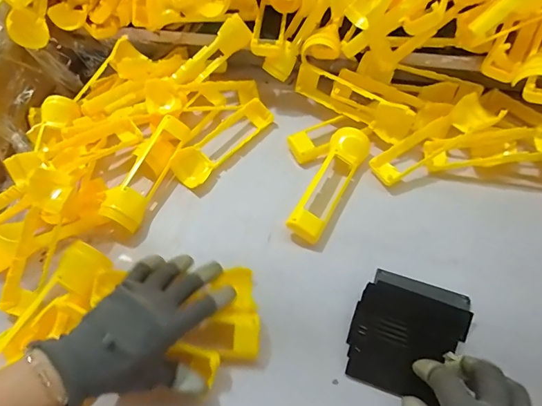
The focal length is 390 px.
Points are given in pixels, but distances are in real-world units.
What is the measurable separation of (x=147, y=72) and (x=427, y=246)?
17.66 inches

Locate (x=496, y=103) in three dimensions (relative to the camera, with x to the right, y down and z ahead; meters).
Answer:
(0.310, -0.139, 0.569)

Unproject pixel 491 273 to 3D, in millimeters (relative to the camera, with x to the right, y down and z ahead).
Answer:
(230, 75, 432)

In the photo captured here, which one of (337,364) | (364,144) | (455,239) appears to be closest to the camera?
(337,364)

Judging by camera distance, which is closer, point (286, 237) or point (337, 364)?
point (337, 364)

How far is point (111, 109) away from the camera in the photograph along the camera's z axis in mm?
545

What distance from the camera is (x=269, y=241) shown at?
1.537ft

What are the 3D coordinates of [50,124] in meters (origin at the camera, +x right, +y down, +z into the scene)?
(-0.305, -0.109, 0.514)

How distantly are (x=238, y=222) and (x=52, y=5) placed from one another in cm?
43.0

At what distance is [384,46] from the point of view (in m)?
0.50

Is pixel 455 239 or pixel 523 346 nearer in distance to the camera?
pixel 523 346

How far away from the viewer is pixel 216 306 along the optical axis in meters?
0.36

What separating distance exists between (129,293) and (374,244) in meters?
0.27

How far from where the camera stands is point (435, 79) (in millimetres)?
548

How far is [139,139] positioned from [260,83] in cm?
21.8

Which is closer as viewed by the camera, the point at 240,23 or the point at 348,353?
the point at 348,353

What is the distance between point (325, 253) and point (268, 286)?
76 millimetres

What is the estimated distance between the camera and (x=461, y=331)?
396mm

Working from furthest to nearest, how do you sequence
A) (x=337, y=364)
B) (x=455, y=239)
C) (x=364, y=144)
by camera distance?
1. (x=364, y=144)
2. (x=455, y=239)
3. (x=337, y=364)

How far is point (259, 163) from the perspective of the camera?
0.54 meters

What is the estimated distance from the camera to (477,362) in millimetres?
332

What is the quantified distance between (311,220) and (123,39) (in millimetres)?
394

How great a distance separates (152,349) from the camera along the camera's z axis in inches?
12.58
